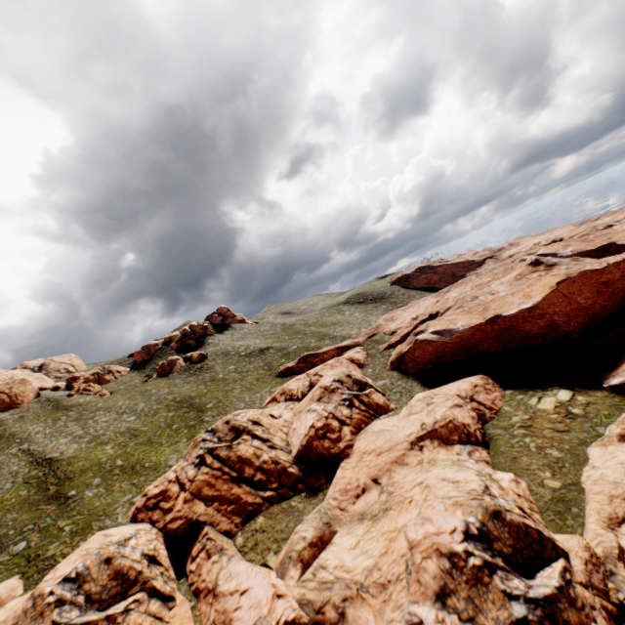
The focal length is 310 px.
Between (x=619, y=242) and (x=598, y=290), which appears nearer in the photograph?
(x=598, y=290)

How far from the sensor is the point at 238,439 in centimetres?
3600

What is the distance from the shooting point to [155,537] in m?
28.4

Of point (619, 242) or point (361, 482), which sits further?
point (619, 242)

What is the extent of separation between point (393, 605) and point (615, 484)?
1796cm

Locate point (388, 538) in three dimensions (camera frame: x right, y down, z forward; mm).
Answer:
(5321, 15893, 21969)

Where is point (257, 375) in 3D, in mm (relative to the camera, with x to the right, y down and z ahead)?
(-11228, 12818, 63594)

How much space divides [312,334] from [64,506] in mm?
52554

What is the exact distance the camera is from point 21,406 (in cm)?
6375

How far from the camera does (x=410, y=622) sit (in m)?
16.4

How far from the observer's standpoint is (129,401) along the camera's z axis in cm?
6359

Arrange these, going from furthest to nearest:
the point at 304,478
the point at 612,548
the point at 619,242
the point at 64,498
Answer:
1. the point at 619,242
2. the point at 64,498
3. the point at 304,478
4. the point at 612,548

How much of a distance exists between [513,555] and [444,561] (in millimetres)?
4122

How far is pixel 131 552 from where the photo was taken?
1003 inches

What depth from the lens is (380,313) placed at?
78.8m

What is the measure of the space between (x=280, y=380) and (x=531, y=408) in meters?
39.4

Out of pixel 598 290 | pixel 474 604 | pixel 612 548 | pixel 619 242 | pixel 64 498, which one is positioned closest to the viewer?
pixel 474 604

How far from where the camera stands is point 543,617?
48.1 feet

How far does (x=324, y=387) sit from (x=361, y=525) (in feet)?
60.5

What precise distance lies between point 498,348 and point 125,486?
54312mm

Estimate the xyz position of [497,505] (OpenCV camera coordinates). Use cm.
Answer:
(1161, 1210, 1961)

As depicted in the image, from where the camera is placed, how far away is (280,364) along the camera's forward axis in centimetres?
6556

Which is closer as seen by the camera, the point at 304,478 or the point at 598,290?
the point at 304,478
